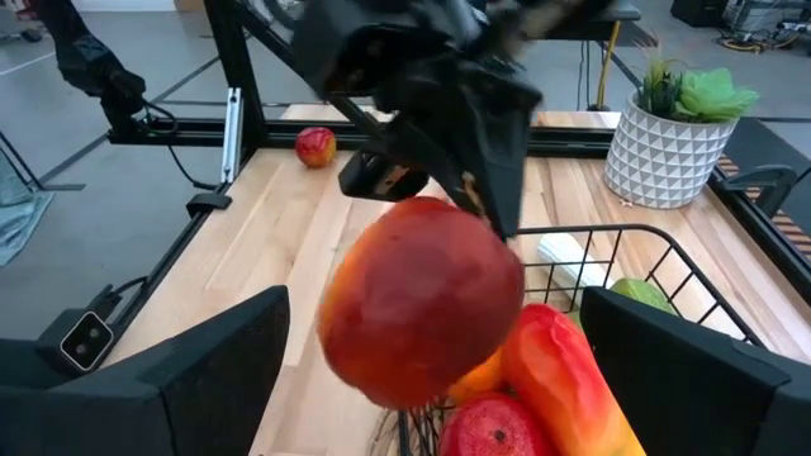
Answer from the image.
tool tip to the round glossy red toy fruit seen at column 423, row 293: 0.021 m
